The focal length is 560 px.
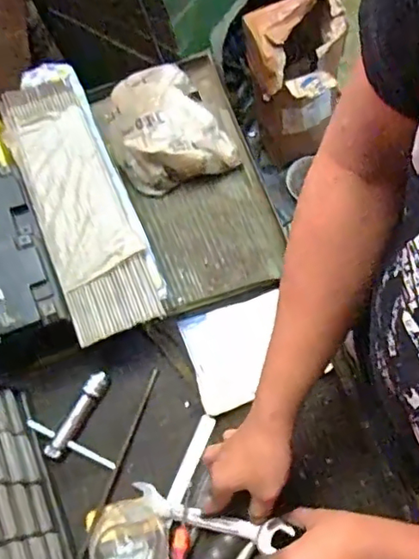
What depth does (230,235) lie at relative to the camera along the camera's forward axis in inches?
29.89

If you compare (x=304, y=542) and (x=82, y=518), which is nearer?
(x=304, y=542)

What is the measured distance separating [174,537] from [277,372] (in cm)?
25.4

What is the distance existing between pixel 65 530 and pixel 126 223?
0.357 meters

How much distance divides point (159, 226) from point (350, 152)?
16.05 inches

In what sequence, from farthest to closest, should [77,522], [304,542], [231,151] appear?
1. [231,151]
2. [77,522]
3. [304,542]

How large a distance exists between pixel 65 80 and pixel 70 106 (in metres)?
0.044

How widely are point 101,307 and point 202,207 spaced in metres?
0.206

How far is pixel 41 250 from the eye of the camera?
683mm

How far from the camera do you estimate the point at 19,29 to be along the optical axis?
1.521 meters

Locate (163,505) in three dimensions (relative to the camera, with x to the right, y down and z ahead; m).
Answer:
(-0.047, 0.257, 0.630)

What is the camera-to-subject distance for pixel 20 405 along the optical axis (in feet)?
2.229

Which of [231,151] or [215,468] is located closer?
[215,468]

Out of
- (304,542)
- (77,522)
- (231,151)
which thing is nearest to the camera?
(304,542)

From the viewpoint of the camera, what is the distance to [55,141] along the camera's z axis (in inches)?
29.31

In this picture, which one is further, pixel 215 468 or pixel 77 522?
pixel 77 522

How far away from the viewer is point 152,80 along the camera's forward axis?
0.803 metres

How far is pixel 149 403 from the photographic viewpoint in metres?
0.695

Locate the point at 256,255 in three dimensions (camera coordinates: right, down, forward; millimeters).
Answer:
(68, -29, 742)

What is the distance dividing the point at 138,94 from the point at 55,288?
296mm

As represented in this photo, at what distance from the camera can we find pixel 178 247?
770 mm

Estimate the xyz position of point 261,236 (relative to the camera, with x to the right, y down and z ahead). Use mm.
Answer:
(75, -54, 750)

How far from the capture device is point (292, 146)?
1501 mm
